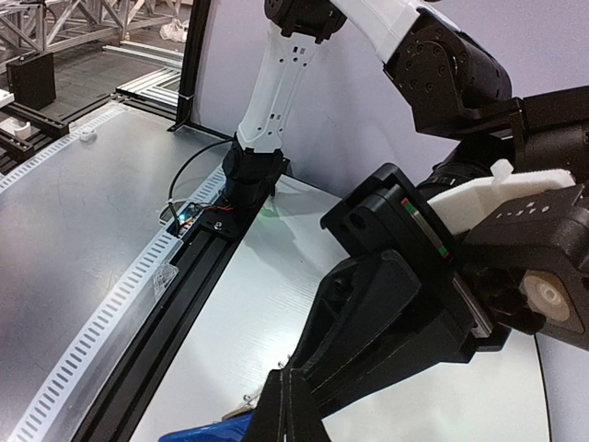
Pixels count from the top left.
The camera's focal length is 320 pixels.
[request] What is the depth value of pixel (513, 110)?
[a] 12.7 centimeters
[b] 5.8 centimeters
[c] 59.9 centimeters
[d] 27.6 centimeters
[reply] [a] 12.7 centimeters
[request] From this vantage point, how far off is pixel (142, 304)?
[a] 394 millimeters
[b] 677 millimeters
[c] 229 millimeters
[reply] [a] 394 millimeters
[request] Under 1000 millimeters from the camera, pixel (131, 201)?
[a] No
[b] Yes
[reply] [b] Yes
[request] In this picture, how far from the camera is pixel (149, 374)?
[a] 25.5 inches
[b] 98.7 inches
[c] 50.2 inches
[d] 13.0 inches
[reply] [d] 13.0 inches
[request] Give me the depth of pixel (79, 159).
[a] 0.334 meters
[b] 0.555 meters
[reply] [b] 0.555 meters
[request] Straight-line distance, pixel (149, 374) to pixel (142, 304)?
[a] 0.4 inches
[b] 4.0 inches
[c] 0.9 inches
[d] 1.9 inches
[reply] [b] 4.0 inches
